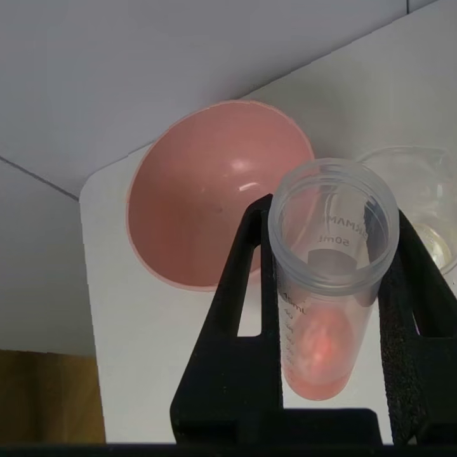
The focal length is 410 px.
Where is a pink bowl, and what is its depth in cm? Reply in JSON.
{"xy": [218, 160], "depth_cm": 36.5}
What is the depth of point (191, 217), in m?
0.363
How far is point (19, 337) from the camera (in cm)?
74.2
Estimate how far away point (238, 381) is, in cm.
7.0
